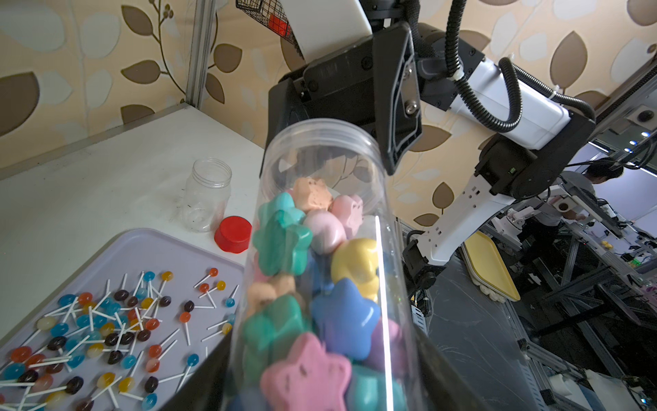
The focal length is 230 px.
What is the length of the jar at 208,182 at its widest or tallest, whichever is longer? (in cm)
13.7
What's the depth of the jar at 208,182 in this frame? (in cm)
38.4
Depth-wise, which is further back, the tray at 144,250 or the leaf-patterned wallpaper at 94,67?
leaf-patterned wallpaper
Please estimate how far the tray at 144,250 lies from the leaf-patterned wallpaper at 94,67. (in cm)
35.8
